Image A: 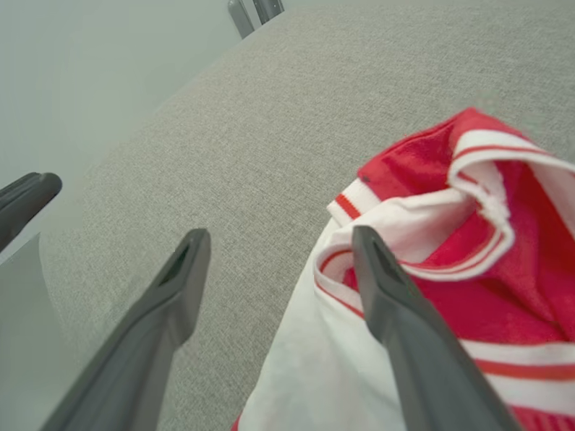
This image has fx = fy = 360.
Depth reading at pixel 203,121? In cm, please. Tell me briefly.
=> Around 35.2 centimetres.
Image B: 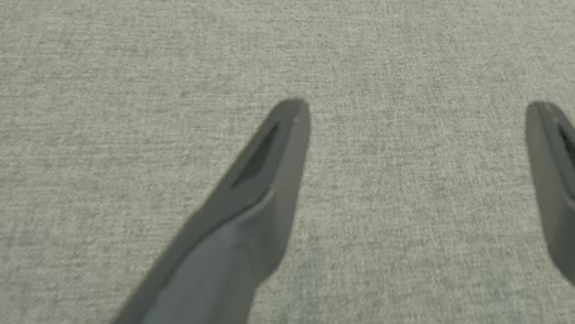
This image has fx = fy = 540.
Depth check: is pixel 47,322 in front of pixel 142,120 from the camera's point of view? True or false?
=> true
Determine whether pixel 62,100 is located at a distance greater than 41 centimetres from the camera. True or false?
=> false
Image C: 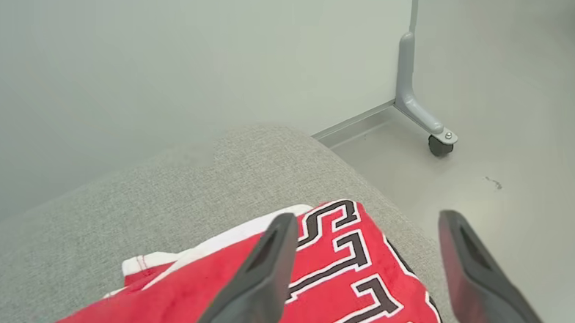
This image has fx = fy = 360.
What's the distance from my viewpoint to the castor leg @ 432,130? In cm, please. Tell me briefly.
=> Looks like 85.8 centimetres.
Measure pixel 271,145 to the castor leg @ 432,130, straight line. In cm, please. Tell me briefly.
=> Estimated: 59.9 centimetres.
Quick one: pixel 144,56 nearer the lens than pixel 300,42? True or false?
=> true
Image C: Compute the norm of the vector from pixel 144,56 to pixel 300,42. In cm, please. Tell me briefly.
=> About 26.4 centimetres, straight-line.
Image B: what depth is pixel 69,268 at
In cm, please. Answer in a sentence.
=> It's 14.1 centimetres away.
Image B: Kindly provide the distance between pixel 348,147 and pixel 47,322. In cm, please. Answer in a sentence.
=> I'd say 8.4 centimetres.
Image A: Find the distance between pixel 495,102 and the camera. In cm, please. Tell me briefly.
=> Maybe 23.2 centimetres.
